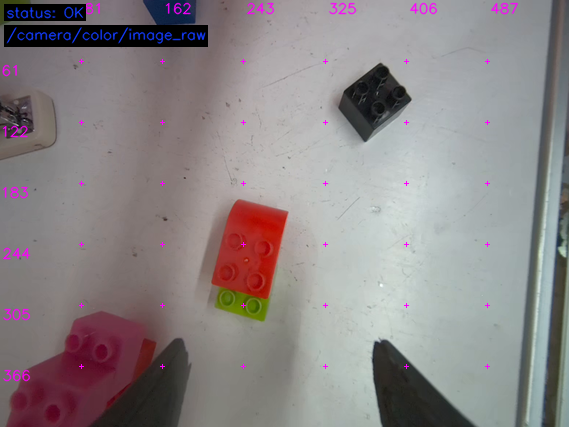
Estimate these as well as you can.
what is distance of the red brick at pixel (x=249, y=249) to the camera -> About 13.4 cm from the camera.
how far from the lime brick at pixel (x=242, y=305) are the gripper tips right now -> Roughly 5.3 cm.
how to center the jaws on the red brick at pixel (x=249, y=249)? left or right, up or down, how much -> Approximately 1.5 cm to the left and 1.2 cm up.
